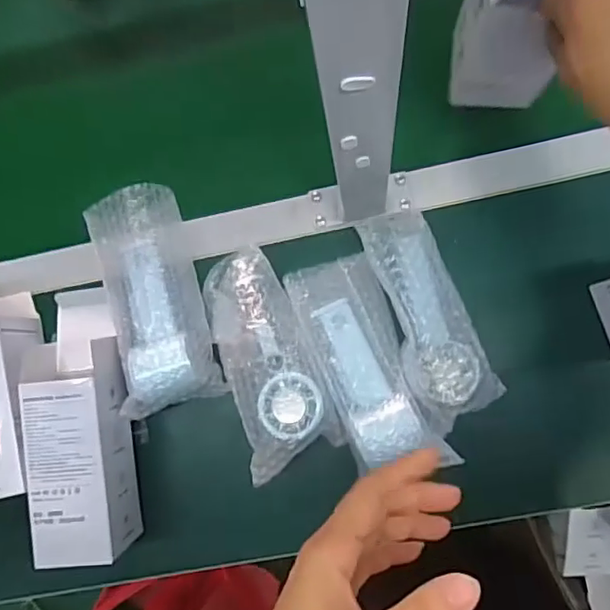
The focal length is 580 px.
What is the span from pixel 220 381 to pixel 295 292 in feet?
0.366

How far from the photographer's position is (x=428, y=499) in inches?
13.22

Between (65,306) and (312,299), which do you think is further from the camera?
(65,306)

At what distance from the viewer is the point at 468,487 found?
597 mm

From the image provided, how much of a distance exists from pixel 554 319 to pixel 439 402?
6.98 inches

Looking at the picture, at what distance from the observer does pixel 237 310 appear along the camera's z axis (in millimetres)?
525

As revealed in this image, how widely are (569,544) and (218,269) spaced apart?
0.530 m

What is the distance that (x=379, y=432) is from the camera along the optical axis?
490 millimetres

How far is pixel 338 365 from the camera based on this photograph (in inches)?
19.94

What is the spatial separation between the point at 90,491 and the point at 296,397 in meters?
0.197

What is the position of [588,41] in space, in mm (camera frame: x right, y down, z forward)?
(153, -142, 312)

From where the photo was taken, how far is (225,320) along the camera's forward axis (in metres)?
0.538

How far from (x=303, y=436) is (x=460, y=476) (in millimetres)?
205

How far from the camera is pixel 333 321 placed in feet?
1.700

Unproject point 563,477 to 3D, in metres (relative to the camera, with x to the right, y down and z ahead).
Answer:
(0.249, 0.167, 0.557)

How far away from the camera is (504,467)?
23.13 inches

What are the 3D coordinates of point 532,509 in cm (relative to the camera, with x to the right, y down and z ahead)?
(22.1, 19.9, 56.2)

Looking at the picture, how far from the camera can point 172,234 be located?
1.781 feet

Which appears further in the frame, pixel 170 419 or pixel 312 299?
pixel 170 419

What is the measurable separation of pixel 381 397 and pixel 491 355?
0.580 feet

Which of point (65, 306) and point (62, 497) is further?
point (65, 306)

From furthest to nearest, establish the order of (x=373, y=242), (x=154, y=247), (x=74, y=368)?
(x=74, y=368), (x=154, y=247), (x=373, y=242)

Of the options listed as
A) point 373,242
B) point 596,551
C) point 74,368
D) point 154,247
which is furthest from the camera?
point 596,551
